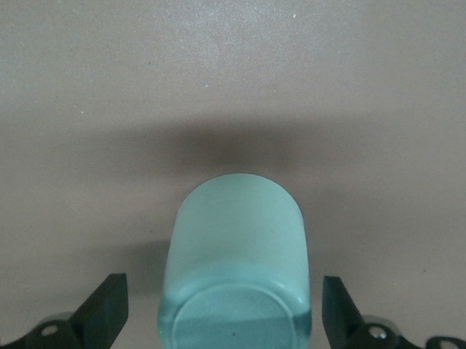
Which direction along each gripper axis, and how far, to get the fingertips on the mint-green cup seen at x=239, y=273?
To touch the mint-green cup seen at x=239, y=273, the robot must shift its gripper 0.7 cm to the right, 3.0 cm up and 5.3 cm back.
